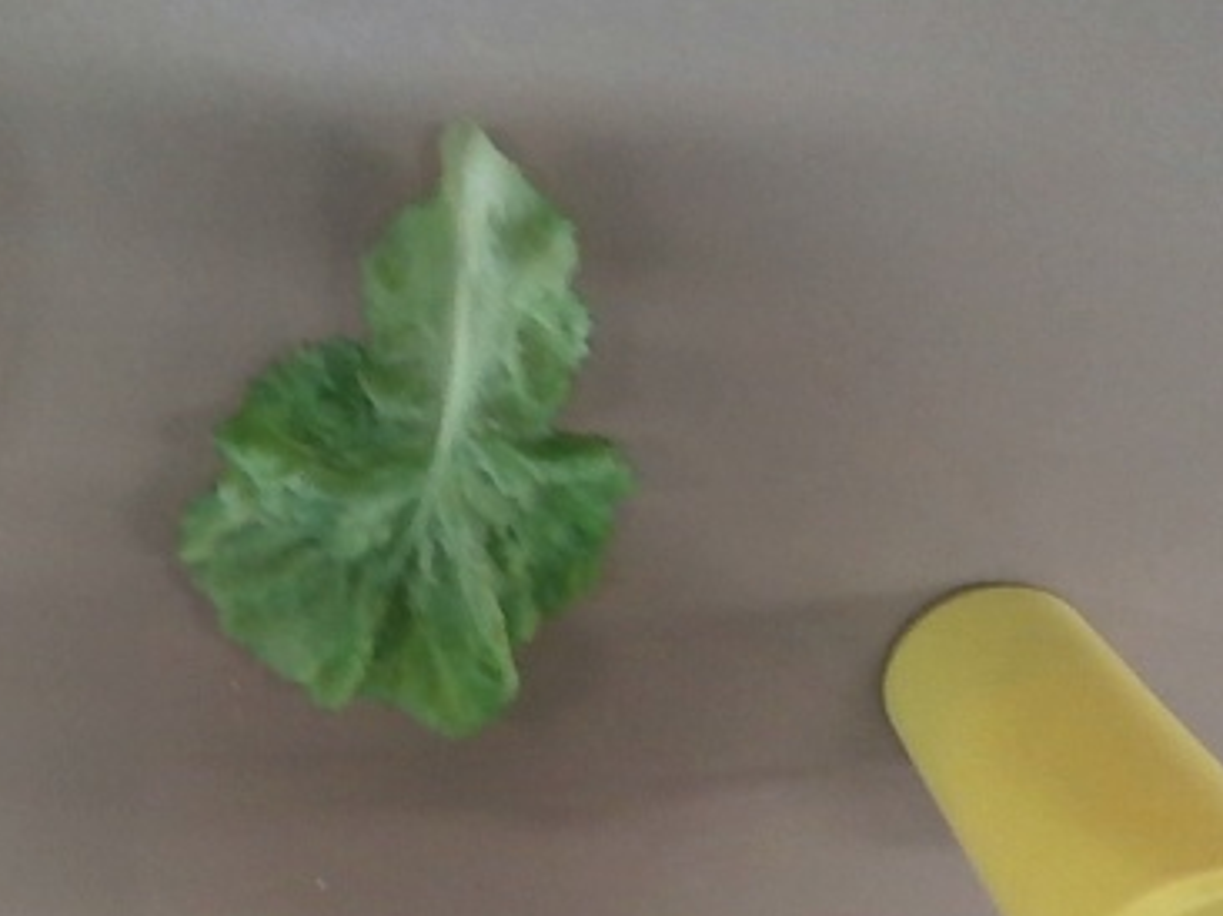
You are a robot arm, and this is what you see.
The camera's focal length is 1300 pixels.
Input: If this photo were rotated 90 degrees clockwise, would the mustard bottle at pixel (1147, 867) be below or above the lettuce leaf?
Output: below
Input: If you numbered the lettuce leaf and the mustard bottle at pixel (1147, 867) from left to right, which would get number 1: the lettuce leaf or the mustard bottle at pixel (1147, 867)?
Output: the lettuce leaf
